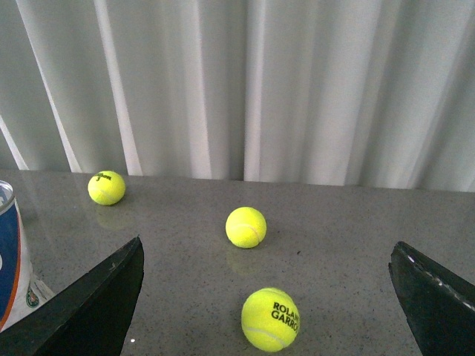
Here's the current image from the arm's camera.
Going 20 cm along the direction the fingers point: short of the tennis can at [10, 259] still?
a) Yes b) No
b
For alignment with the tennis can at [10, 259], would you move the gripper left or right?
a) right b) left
b
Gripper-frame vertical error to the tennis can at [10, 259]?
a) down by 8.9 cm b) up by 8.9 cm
a
